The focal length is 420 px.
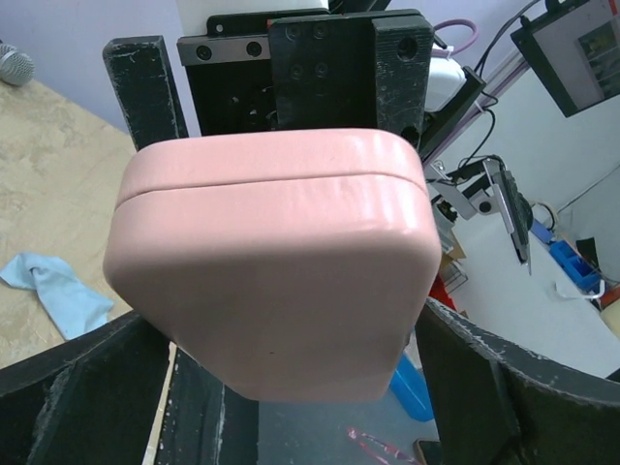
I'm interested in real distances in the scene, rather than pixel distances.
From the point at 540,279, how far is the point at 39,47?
2.62m

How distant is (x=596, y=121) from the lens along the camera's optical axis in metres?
2.50

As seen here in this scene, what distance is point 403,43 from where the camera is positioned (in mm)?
152

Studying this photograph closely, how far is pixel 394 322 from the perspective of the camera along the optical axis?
10.6 centimetres

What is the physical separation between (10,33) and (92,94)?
0.439ft

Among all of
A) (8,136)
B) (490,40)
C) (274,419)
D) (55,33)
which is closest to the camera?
(274,419)

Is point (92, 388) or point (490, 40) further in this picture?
point (490, 40)

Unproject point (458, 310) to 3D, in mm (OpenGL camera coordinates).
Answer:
(1010, -530, -2800)

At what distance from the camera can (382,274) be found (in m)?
0.08

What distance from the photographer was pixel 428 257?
0.08 m

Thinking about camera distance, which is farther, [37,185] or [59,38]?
[59,38]

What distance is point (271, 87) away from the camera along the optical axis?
7.22 inches

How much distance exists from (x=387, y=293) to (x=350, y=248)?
2.1 cm

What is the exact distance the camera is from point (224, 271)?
0.08 meters

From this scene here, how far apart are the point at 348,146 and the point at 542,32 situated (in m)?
0.69

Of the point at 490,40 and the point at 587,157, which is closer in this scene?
the point at 490,40

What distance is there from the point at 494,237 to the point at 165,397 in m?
2.84

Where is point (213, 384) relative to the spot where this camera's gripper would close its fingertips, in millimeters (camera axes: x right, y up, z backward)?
(-108, -153, -340)

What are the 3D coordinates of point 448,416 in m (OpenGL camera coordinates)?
(0.037, -0.050, -0.111)

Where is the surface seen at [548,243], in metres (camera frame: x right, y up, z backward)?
(1.587, -0.074, -2.721)

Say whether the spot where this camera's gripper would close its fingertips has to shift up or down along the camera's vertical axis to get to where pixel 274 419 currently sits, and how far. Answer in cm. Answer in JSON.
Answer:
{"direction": "down", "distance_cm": 20.4}

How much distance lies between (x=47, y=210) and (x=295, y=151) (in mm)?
532

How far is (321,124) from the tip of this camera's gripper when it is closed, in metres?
0.08

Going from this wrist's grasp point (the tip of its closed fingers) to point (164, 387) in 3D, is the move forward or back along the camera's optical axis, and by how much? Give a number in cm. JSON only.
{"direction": "forward", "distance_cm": 30.3}

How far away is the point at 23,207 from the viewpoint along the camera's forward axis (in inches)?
19.28

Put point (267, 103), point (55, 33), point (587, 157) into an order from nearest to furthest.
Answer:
point (267, 103) < point (55, 33) < point (587, 157)

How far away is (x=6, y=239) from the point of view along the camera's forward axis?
447 mm
